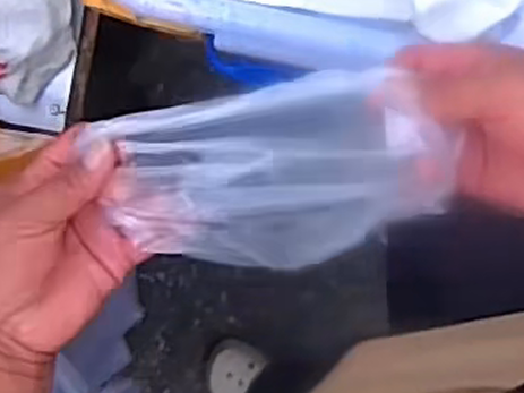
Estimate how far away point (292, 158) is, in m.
0.46
